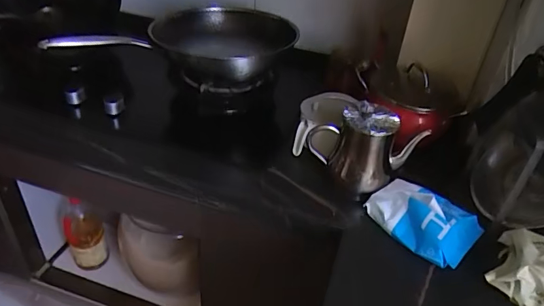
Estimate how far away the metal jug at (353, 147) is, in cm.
77.8
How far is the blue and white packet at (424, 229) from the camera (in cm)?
72.2
